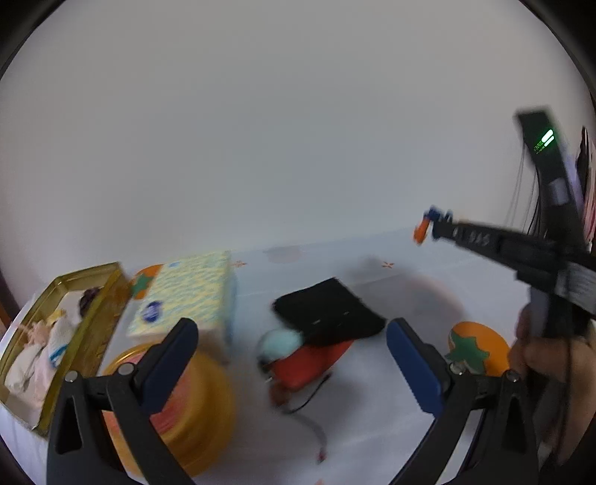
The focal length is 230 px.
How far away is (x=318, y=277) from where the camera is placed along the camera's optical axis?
11.76 inches

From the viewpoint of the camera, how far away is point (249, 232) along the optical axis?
1.158 feet

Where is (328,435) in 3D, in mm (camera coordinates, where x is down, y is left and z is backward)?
(129, -26, -126)

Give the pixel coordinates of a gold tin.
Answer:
(93, 317)

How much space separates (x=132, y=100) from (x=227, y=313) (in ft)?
1.09

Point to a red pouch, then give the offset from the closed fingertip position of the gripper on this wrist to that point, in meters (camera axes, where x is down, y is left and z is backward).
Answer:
(309, 360), offset (0.053, -0.015, -0.048)

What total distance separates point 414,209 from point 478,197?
0.637 ft

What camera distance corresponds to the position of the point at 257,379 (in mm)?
173

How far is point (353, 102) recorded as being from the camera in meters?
0.26

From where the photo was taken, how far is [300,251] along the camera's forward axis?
0.36 meters

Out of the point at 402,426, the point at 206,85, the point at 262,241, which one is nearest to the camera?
the point at 402,426

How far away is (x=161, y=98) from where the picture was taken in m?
0.22

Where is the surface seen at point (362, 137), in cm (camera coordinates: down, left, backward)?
(-17.3, -10.2, -29.0)

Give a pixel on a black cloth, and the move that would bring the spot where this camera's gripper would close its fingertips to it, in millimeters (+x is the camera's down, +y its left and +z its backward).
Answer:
(328, 312), offset (17, -33, -75)

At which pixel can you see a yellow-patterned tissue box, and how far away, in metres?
(186, 295), 0.198 metres

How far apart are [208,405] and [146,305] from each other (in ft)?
0.41

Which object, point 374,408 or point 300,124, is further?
point 300,124

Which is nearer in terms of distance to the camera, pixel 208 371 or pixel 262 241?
pixel 208 371

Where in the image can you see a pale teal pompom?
(279,341)

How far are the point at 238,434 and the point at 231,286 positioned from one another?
0.569ft

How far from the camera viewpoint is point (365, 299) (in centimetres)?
25.3

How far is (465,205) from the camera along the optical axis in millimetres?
372

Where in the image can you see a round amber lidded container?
[179, 407]
